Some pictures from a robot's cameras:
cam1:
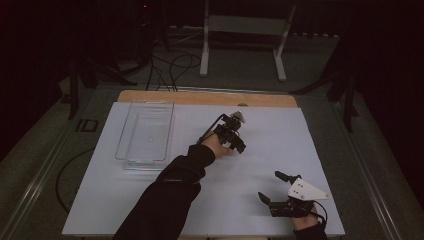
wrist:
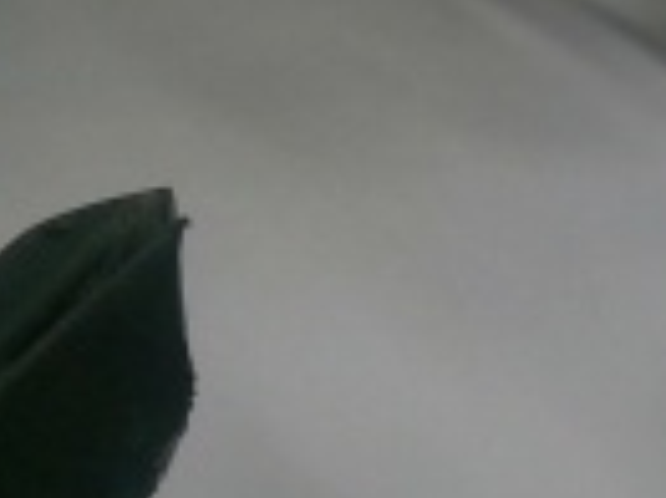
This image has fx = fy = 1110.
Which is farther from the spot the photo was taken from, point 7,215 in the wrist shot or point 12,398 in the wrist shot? Point 7,215 in the wrist shot.
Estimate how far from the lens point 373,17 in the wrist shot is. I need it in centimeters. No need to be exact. 28cm.
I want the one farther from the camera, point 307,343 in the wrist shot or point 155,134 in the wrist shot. Point 155,134 in the wrist shot.
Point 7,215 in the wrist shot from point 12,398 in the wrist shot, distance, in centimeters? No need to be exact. 16cm.
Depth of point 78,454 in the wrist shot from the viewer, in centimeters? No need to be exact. 8cm.
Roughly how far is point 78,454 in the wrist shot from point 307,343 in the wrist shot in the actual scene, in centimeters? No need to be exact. 13cm.
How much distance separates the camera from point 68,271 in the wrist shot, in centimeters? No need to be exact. 8cm.
